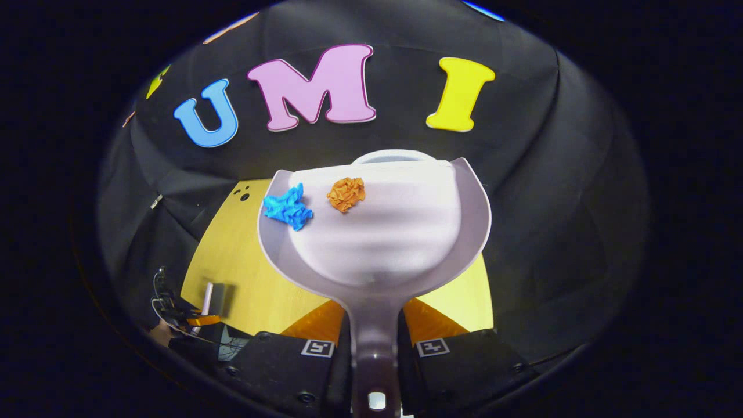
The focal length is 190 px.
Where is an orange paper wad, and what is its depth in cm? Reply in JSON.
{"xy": [346, 194], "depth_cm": 18.2}
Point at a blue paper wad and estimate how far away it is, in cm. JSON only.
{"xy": [287, 208], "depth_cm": 16.9}
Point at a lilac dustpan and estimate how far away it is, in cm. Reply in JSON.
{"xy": [383, 243], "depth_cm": 16.4}
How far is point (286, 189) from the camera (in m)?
0.190
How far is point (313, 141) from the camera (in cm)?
54.3
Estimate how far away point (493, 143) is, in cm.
48.2
